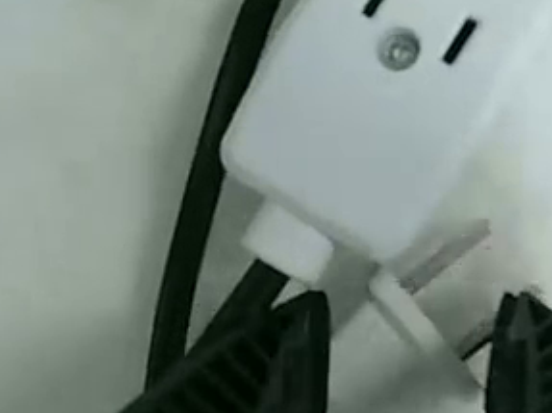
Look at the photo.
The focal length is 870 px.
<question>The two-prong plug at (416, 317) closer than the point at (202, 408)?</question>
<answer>No.</answer>
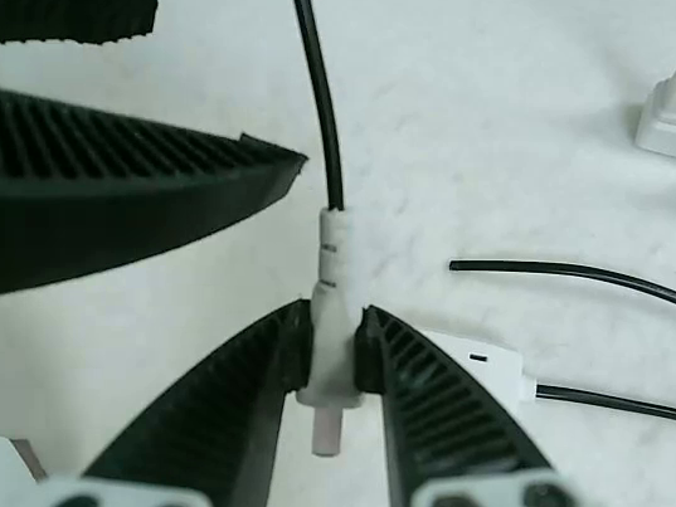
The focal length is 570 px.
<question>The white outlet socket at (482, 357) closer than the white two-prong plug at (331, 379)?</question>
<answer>No.</answer>
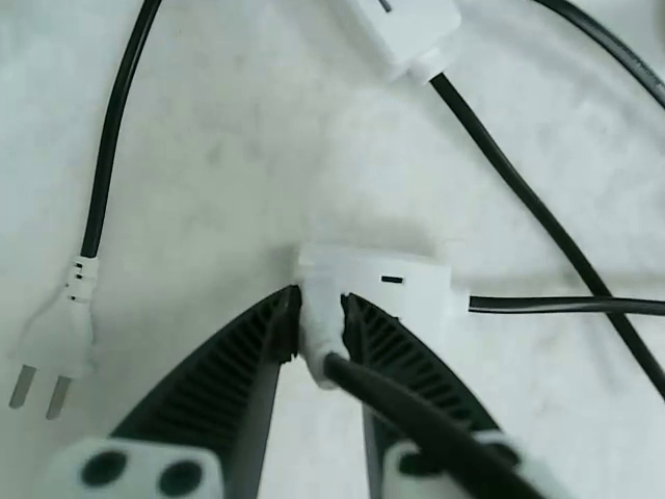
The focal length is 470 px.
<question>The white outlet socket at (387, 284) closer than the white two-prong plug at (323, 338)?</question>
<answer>No.</answer>
